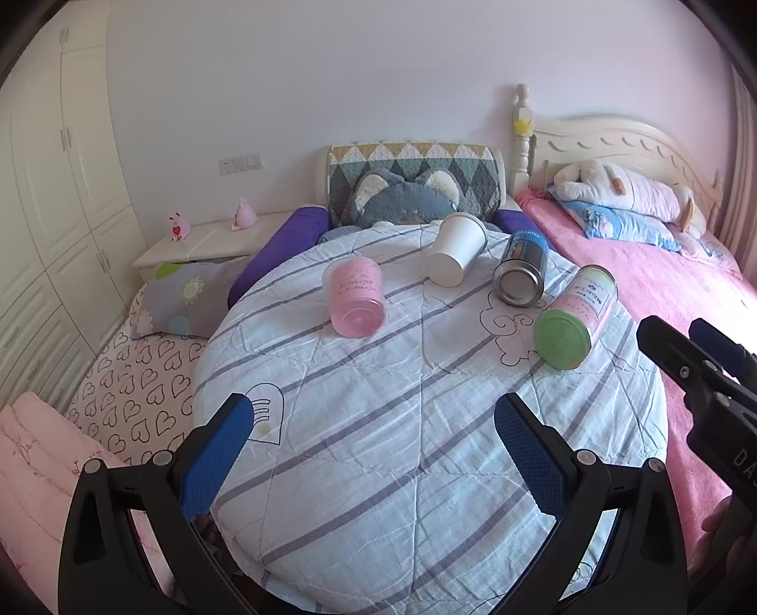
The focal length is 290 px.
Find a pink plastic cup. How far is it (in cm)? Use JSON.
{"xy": [355, 298], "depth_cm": 27.5}
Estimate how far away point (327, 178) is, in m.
1.042
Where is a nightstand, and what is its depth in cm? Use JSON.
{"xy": [208, 241], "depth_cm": 118.9}
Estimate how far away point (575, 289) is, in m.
0.241
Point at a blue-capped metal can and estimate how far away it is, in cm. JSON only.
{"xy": [520, 272], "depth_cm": 29.4}
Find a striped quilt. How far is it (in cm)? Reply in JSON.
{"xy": [378, 426], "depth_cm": 22.0}
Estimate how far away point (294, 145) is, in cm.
112.9
